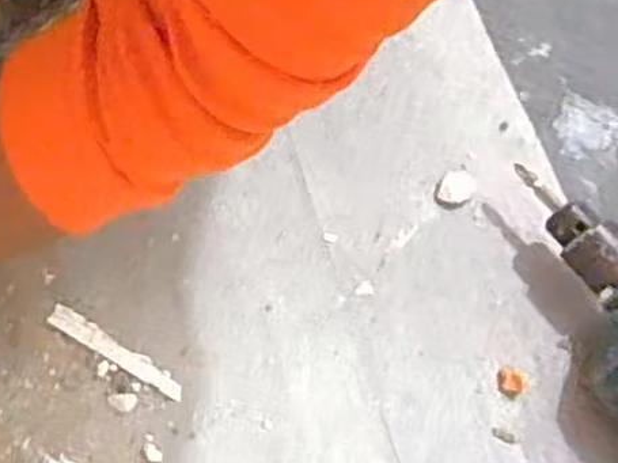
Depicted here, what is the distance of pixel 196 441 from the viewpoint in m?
0.457

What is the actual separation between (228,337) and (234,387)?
29 mm

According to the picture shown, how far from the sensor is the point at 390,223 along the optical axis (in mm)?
537

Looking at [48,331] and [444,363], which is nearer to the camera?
[48,331]

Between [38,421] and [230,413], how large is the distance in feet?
0.336

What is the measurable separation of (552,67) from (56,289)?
0.356 metres

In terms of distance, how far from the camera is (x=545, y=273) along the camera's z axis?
544 mm

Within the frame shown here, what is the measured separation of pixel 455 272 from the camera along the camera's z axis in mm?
535

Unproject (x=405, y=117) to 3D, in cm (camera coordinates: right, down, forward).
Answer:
(5.6, -7.2, 56.2)

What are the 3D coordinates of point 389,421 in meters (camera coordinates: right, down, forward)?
(0.039, 0.101, 0.489)

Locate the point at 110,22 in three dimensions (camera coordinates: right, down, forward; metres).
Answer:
(-0.075, -0.080, 0.320)

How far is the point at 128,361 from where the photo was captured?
46.3 cm

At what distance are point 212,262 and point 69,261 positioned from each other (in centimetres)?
8.4

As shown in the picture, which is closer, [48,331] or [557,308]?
[48,331]

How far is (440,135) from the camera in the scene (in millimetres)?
567

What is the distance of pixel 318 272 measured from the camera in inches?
20.25

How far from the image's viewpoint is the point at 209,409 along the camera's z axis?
466 millimetres

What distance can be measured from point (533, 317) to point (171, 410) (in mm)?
213

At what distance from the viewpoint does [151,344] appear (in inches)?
18.60

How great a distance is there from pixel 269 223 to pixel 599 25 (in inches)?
10.75
